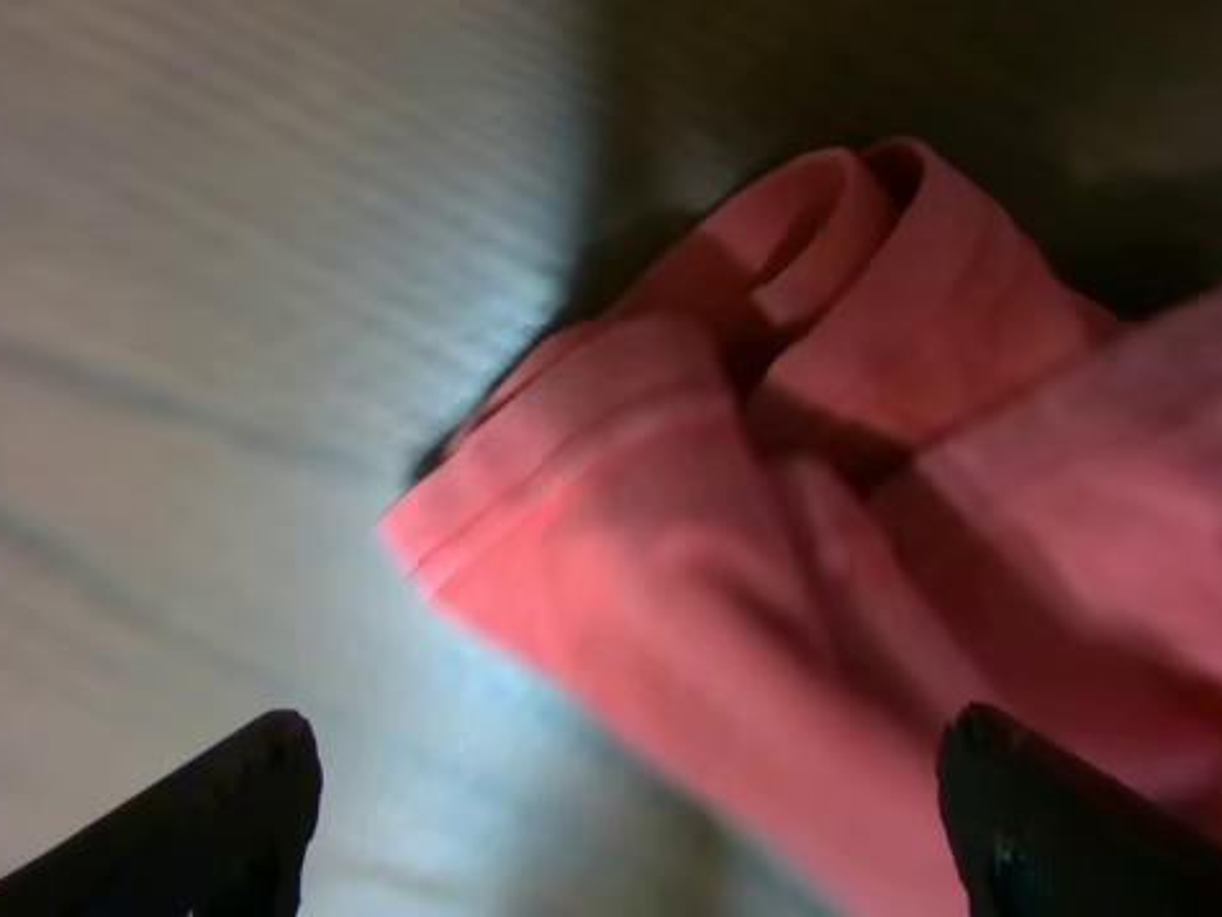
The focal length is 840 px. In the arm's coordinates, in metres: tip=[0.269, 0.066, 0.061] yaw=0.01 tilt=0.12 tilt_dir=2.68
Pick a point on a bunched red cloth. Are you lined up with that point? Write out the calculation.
Bunched red cloth: pixel (933, 509)
Where the gripper would land: (647, 599)
Gap right in the image ≈ 0.044 m
Gap up in the image ≈ 0.009 m
Image right, in the arm's axes = (cos(yaw), sin(yaw)) = (cos(0.01), sin(0.01)) = (1.000, 0.010)
Image up, in the arm's axes = (-sin(yaw), cos(yaw)) = (-0.010, 1.000)
Move = gap right × image right + gap up × image up = 0.044 × (1.000, 0.010) + 0.009 × (-0.010, 1.000) = (0.044, 0.009) m
Goal = tip + move = (0.269, 0.066) + (0.044, 0.009) = (0.313, 0.075) m
Distance to move = √(0.044² + 0.009²) = 0.045 m
Lined up (within 0.02 m)? 0.045 ≥ 0.02, so no
